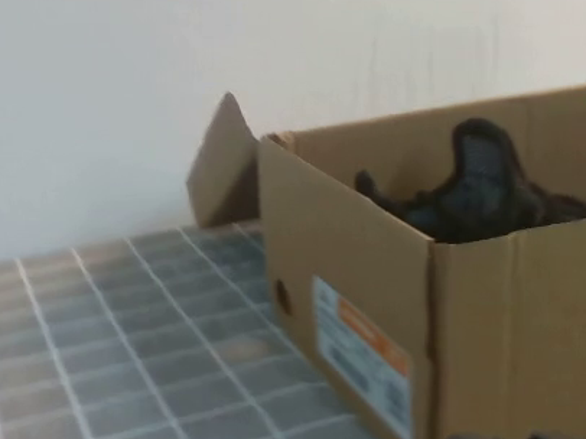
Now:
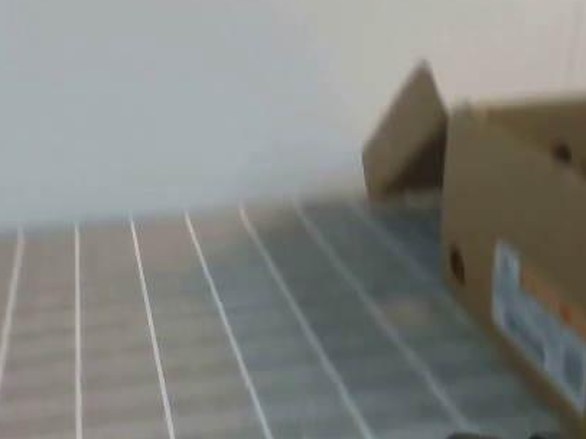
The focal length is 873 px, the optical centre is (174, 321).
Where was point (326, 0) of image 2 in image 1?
[134, 37]
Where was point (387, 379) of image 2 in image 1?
[228, 426]
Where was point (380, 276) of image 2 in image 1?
[214, 312]
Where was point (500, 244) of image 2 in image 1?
[317, 277]
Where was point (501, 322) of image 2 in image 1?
[327, 357]
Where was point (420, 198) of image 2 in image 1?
[247, 223]
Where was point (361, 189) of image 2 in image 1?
[190, 222]
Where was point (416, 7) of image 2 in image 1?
[222, 39]
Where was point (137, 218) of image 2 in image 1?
out of view
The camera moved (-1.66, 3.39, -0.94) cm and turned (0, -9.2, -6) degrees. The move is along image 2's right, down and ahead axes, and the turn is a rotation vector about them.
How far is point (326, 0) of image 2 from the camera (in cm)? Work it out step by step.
In image 1: (134, 37)
Lens distortion: small
Without the rotation = (134, 37) rotated by (0, 9.2, 6) degrees = (305, 39)
Shift in y = 39 - 0 = 39 px
Pixels from centre = 39 - 321 = -282 px
Depth = (focal length × move down - pixels from centre × move ahead) / shift = (873 × 3.39 - (-282) × (-0.94)) / 39 = (2959.47 - 265.08) / 39 = 2694.39 / 39 = 69.1 cm
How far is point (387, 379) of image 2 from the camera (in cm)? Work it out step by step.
In image 1: (228, 426)
Lens distortion: small
Without the rotation = (228, 426) rotated by (0, 9.2, 6) degrees = (359, 441)
Shift in y = 441 - 379 = 62 px
Pixels from centre = 441 - 321 = 120 px
Depth = (focal length × move down - pixels from centre × move ahead) / shift = (873 × 3.39 - 120 × (-0.94)) / 62 = (2959.47 - (-112.8)) / 62 = 3072.27 / 62 = 49.6 cm
